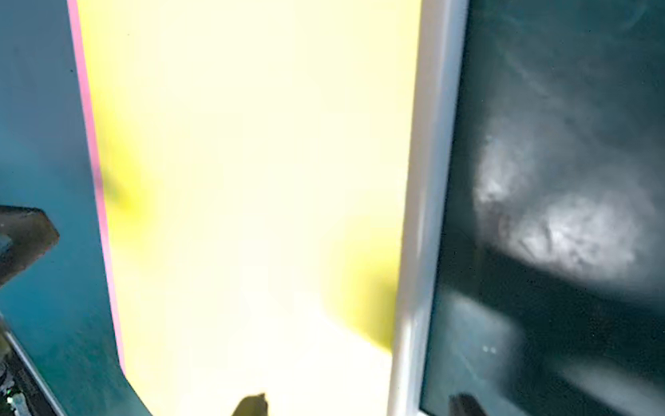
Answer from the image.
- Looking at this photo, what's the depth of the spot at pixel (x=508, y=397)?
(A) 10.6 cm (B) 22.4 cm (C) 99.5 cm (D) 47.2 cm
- (A)
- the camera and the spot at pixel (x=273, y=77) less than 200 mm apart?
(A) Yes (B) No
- (A)
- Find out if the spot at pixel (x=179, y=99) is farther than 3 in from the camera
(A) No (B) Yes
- (B)
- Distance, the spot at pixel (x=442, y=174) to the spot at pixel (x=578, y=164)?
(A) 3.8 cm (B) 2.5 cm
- (B)
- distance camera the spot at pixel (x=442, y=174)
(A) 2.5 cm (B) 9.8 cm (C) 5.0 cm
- (B)
